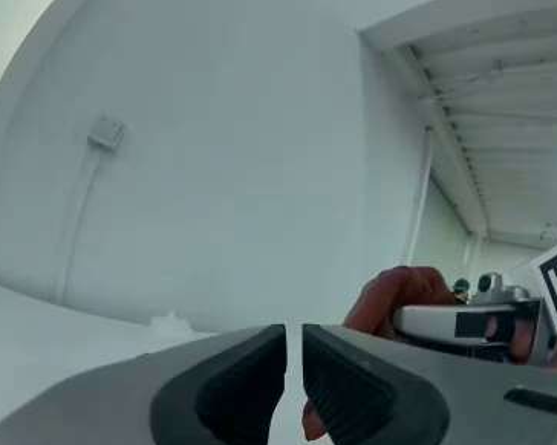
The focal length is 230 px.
Q: Camera distance of point (126, 303) in metres?
A: 0.632m
Q: how far away is the cloth at pixel (406, 291) from point (228, 216)
Use metres.
A: 0.694m
Q: Between the cloth at pixel (406, 291) and point (133, 66), which is nearer the lens?
A: the cloth at pixel (406, 291)
Q: For this photo, is point (303, 129) or point (479, 178) closer to the camera?
A: point (303, 129)
Q: Which object lies further away from the lens, point (228, 216) or point (481, 109)?
A: point (481, 109)
Q: Estimate the camera's range to point (294, 228). Use metres.
A: 0.984m
